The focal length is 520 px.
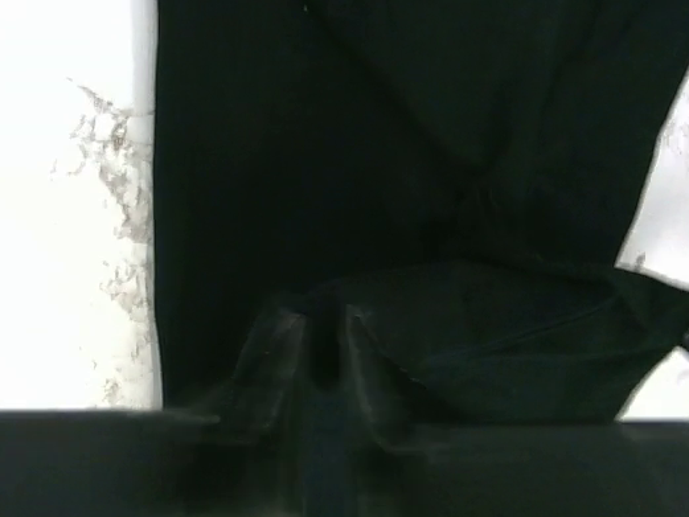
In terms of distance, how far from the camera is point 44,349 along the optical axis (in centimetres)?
19.9

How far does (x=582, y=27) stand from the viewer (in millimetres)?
233

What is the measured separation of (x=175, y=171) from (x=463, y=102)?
0.125 m

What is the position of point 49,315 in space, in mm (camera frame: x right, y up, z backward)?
(-114, -22, -196)

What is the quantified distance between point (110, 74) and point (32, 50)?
2.4 cm

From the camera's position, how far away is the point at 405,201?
0.234 meters

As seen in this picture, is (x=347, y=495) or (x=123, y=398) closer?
(x=123, y=398)

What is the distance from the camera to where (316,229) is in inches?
8.74

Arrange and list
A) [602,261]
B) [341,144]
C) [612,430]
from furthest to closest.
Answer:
1. [602,261]
2. [341,144]
3. [612,430]

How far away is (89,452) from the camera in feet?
0.109

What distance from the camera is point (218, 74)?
0.184m

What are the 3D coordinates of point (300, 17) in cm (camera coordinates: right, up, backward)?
(-1.6, 8.9, -18.9)

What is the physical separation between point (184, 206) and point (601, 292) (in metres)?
0.180

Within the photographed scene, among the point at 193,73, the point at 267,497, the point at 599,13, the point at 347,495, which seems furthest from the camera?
the point at 347,495

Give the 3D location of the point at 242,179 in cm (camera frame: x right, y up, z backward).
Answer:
(-4.0, 3.1, -20.2)

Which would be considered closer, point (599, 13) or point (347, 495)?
point (599, 13)

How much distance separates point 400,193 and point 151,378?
0.135 metres

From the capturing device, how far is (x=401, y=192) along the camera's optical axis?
0.759ft

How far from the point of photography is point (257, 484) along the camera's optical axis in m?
0.077

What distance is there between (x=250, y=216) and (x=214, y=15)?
7.5cm

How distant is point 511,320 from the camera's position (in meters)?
0.230

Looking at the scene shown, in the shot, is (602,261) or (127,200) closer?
(127,200)

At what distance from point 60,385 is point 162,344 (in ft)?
0.141
